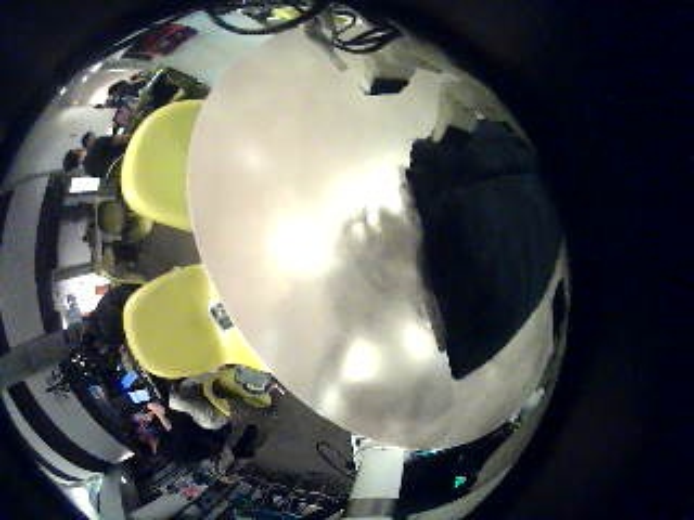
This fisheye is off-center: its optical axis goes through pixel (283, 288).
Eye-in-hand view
Looking at this photo, what's the depth of the point at (202, 417)? -> Maybe 834 mm.
Can you tell how far the point at (148, 232) is from the camera? -> Looks like 1933 mm.
So how far away from us is the point at (259, 317) in this picture? -> The camera is 196 mm from the point at (259, 317).
From the camera, how far is the point at (319, 362)? -> 169 mm from the camera.
Which one's nearer, the point at (302, 436) or the point at (313, 144)? -> The point at (313, 144) is in front.
Give the depth of the point at (291, 206) relative to the camera. -> It's 150 mm away.
Length of the straight line joining the point at (259, 317) and the point at (202, 417)? -> roughly 1161 mm
